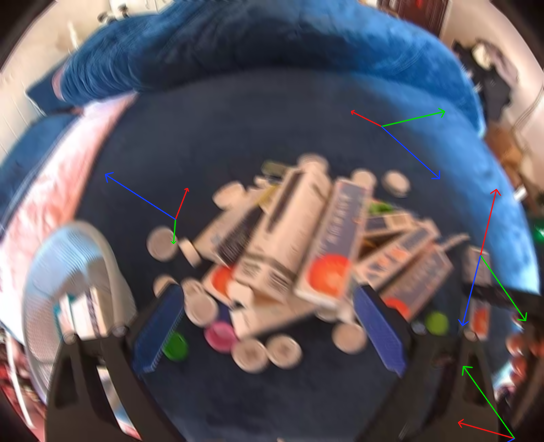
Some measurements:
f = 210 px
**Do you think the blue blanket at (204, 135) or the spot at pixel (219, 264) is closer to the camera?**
The spot at pixel (219, 264)

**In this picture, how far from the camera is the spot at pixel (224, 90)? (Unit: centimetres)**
40.8 cm

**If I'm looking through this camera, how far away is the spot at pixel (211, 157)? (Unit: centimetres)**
30.5 cm

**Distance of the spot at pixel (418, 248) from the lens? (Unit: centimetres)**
18.0 cm

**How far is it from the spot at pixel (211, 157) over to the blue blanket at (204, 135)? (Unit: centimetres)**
6.4 cm

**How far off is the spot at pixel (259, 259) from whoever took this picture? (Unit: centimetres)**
17.0 cm

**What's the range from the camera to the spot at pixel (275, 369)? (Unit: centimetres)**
16.8 cm

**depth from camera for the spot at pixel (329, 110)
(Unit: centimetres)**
35.5 cm

